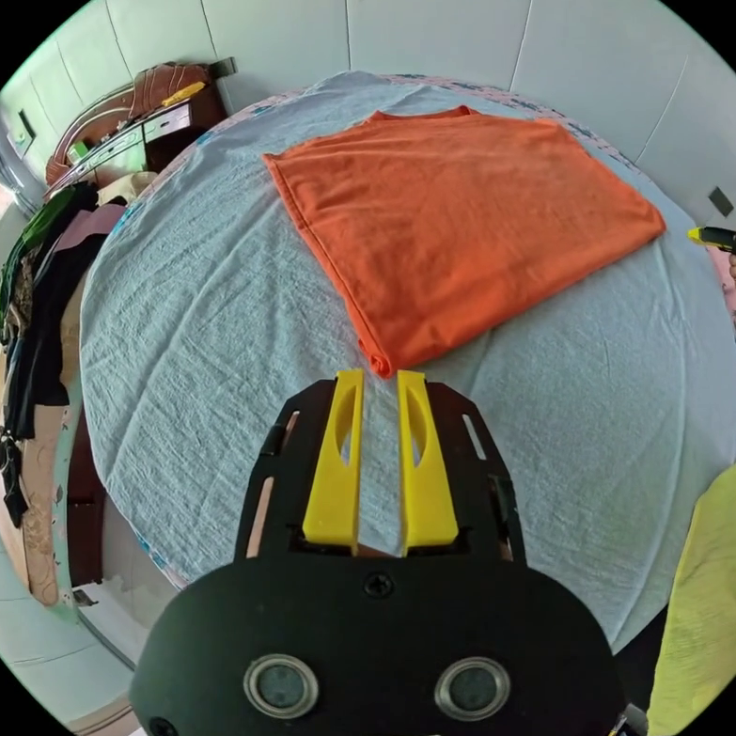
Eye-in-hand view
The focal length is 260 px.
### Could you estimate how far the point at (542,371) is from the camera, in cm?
About 25.3 cm from the camera.

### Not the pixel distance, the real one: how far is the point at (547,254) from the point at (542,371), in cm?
Close to 16.9 cm.

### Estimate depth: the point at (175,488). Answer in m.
That's 0.227 m.

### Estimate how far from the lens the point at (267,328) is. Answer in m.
It's 0.284 m away.

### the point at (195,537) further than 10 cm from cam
Yes

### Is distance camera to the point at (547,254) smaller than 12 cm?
No

